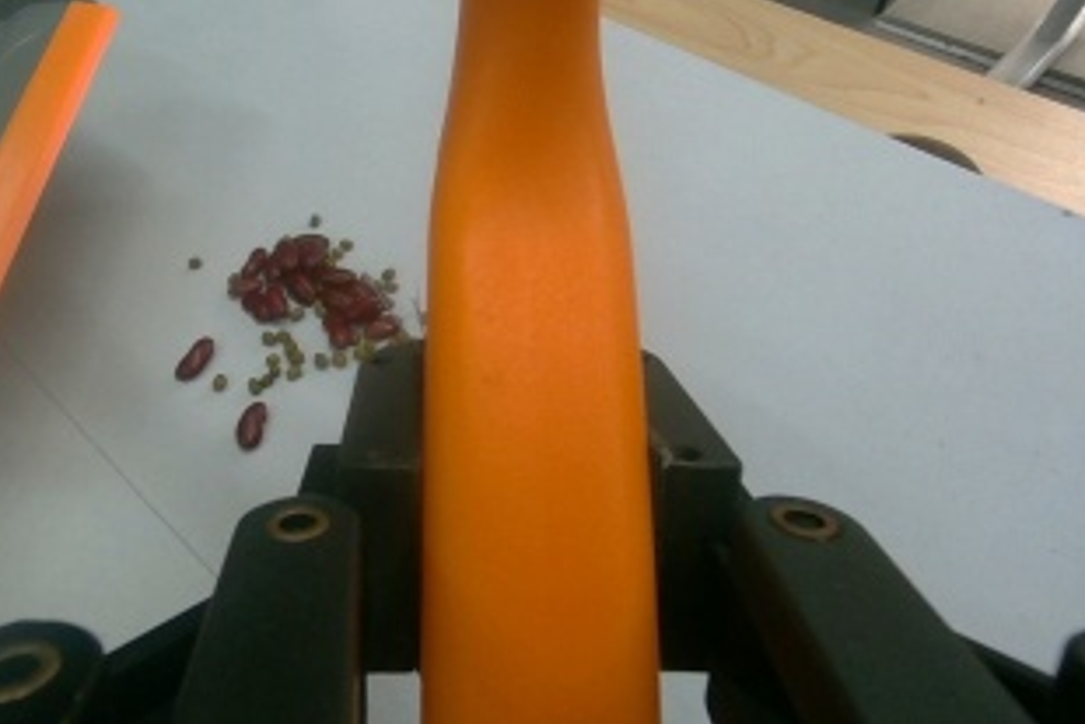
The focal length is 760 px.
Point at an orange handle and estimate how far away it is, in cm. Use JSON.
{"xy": [537, 526], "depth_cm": 7.4}
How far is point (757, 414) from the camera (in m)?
0.234
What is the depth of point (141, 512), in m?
0.225
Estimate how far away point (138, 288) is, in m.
0.277
